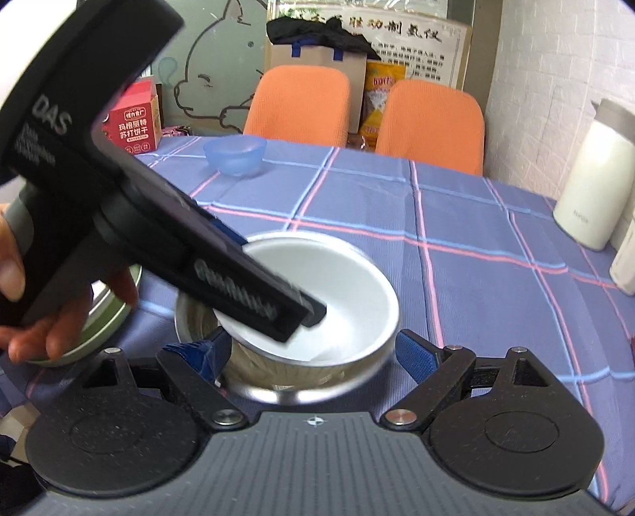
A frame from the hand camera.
How far apart are the spot at 492,151 and the spot at 245,153 in real space, point to point?
A: 1609mm
B: 2326mm
C: 770mm
D: 1113mm

D

How far apart are the spot at 423,90 and the spot at 251,65 in real space, point to point?
A: 576mm
B: 957mm
C: 1590mm
D: 347mm

B

How far apart are the spot at 193,64 and the spot at 406,318 in real space, point to point?
A: 3722mm
B: 1773mm
C: 845mm

B

Give me the depth of the spot at 406,318.
A: 125mm
B: 232mm
C: 434mm

B

